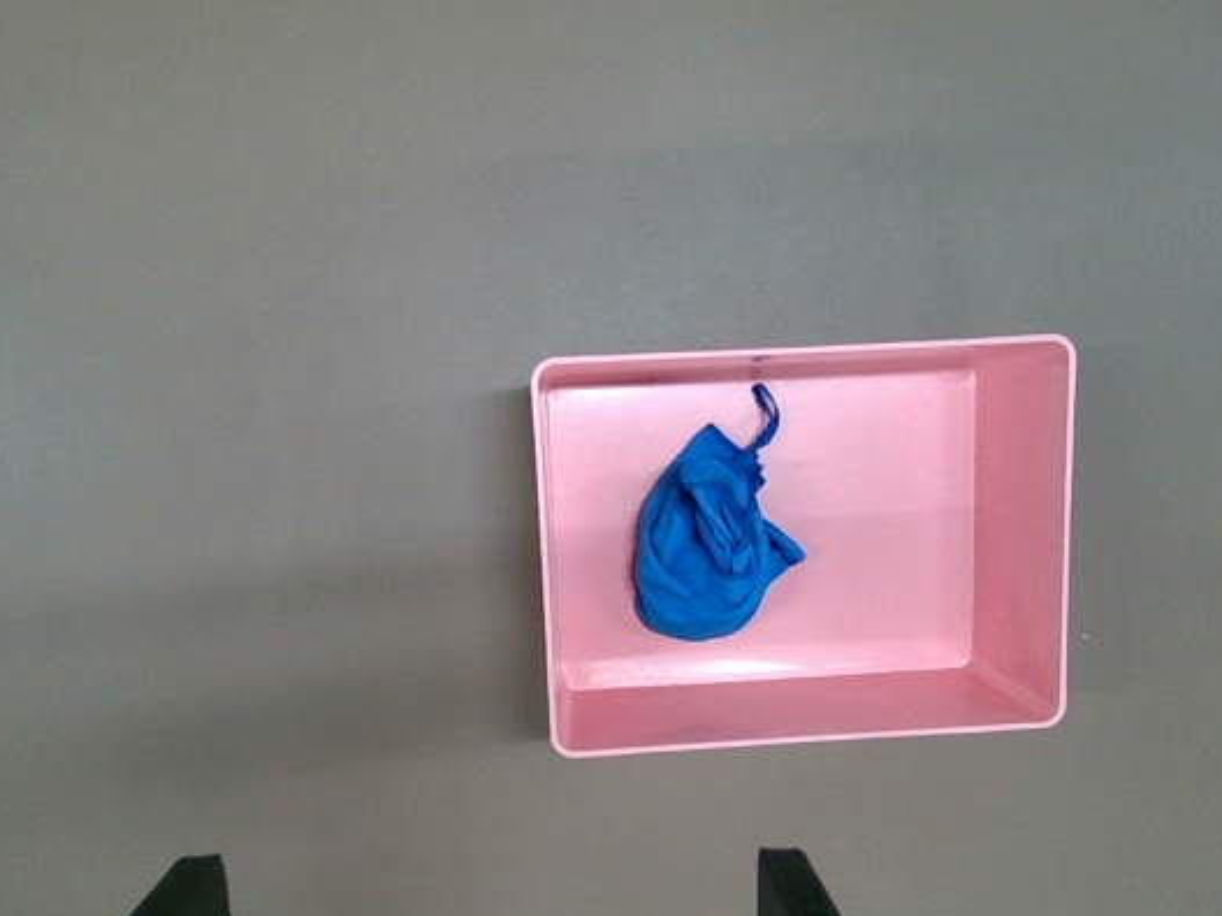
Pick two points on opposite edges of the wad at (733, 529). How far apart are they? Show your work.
True size ≈ 10.7 cm
Endpoints: (663, 471), (784, 572)
Size in pixels = √((784 − 663)² + (572 − 471)²) = 158 px
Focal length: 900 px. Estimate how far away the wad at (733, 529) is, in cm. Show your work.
Distance = focal length × true size ÷ size in pixels = 900 × 10.7 ÷ 158 = 60.9 cm
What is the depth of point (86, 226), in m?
0.589
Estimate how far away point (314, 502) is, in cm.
61.6
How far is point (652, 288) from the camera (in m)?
0.601
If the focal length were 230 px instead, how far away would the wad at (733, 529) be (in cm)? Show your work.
Distance = focal length × true size ÷ size in pixels = 230 × 10.7 ÷ 158 = 15.6 cm
